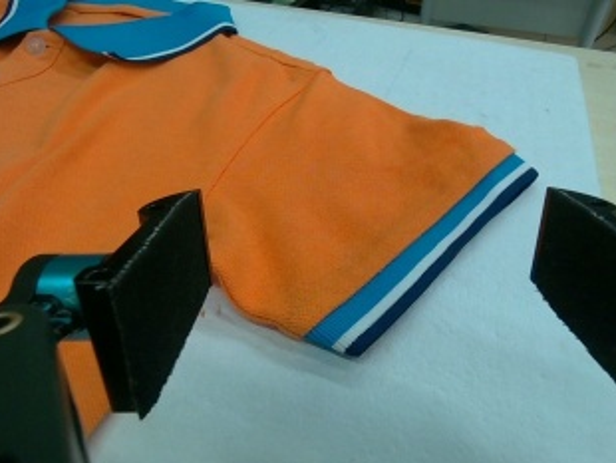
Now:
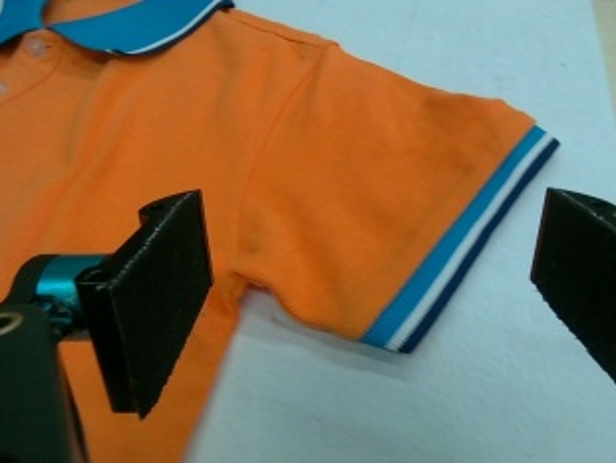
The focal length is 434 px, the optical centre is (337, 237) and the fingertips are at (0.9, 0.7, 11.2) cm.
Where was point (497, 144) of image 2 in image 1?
[474, 166]
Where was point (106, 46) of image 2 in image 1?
[104, 49]
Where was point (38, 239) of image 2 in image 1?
out of view
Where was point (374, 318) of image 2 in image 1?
[325, 316]
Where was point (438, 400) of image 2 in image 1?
[384, 410]
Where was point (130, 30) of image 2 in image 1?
[132, 40]
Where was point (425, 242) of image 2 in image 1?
[390, 249]
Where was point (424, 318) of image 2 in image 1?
[377, 321]
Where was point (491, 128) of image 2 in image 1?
[470, 151]
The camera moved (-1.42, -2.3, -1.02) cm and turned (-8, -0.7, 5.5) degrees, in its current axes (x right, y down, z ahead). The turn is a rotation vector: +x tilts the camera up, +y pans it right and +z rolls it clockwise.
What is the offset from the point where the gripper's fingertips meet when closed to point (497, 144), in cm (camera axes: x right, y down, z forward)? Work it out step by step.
In image 1: (474, 166)
Lens distortion: small
Without the rotation = (474, 166) rotated by (8, 0.7, -5.5) degrees = (474, 88)
Shift in y = 88 - 144 = -56 px
Pixels from centre = 88 - 237 = -149 px
Depth = (focal length · move down - pixels from centre · move ahead) / shift = (434 · (-2.3) - (-149) · (-1.02)) / (-56) = (-998.2 - 151.98) / (-56) = -1150.18 / (-56) = 20.5 cm
Right of the camera = (x - centre x) · depth / focal length = (497 - 337) · 20.5 / 434 = 7.6 cm
Down from the camera = (y - centre y) · depth / focal length = (144 - 237) · 20.5 / 434 = -4.4 cm
From the fingertips = (right, down, depth) - fingertips = (7.6, -4.4, 20.5) - (0.9, 0.7, 11.2) = (6.7, -5.1, 9.3) cm
Would closing now pinch that exact spot? no
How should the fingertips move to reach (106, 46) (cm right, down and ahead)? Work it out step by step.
In image 1: (104, 49)
Lens distortion: small
Without the rotation = (104, 49) rotated by (8, 0.7, -5.5) degrees = (74, -1)
Shift in y = -1 - 46 = -47 px
Pixels from centre = -1 - 237 = -238 px
Depth = (focal length · move down - pixels from centre · move ahead) / shift = (434 · (-2.3) - (-238) · (-1.02)) / (-47) = (-998.2 - 242.76) / (-47) = -1240.96 / (-47) = 26.4 cm
Right of the camera ≈ -14.2 cm
Down from the camera ≈ -11.8 cm
From the fingertips = (right, down, depth) - fingertips = (-14.2, -11.8, 26.4) - (0.9, 0.7, 11.2) = (-15.1, -12.5, 15.2) cm
Would closing now pinch that exact spot? no
